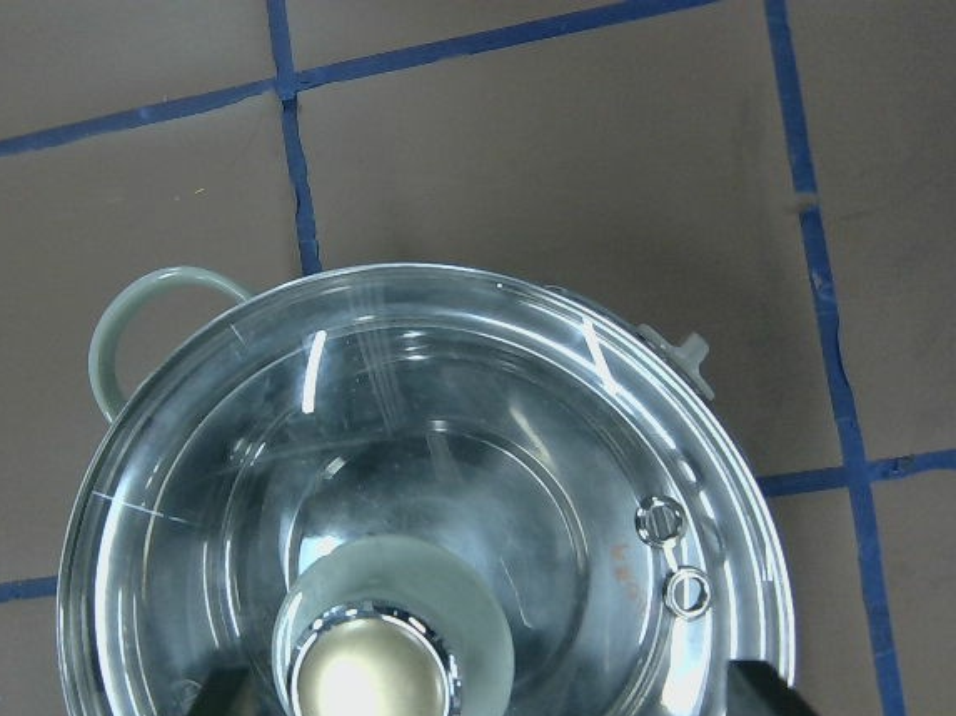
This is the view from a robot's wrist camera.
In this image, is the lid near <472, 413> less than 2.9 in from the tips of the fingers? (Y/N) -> N.
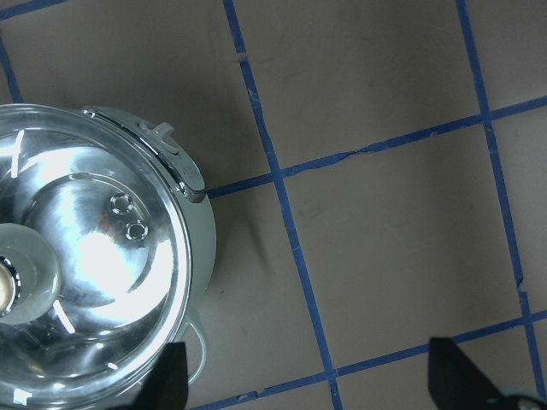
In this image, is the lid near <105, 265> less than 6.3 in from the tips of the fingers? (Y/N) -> N.
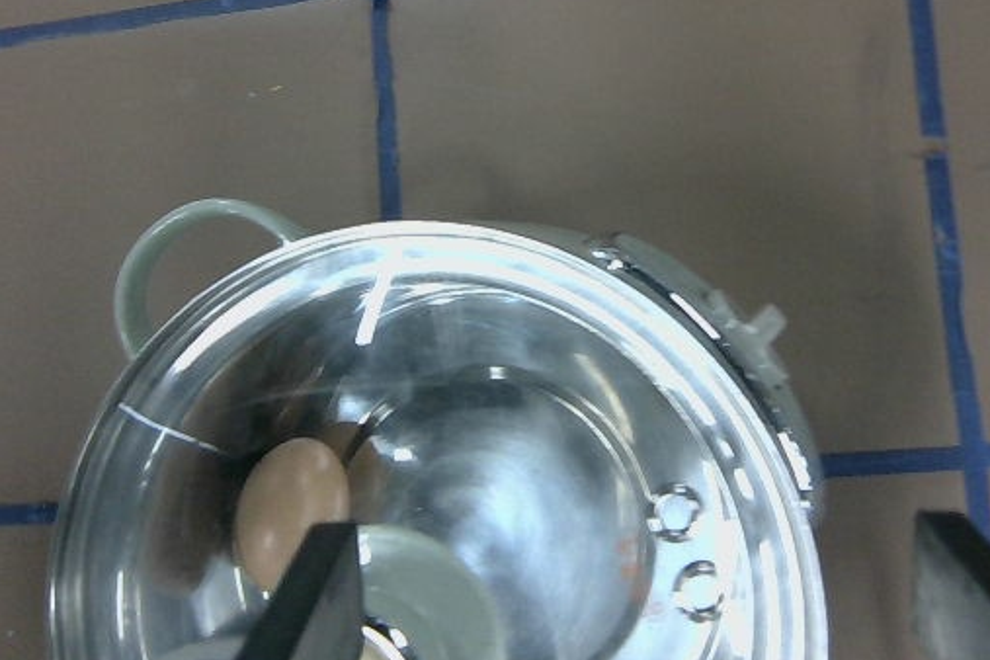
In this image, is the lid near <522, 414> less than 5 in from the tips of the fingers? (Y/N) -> N.
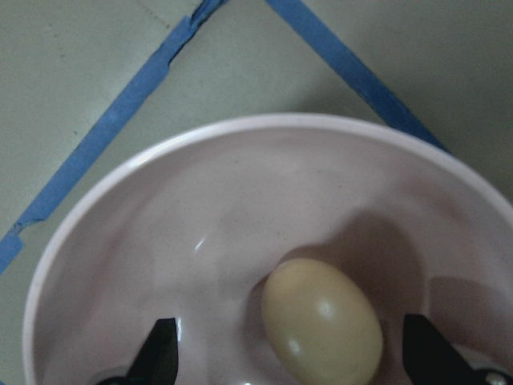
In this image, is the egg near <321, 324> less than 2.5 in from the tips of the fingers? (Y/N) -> Y.
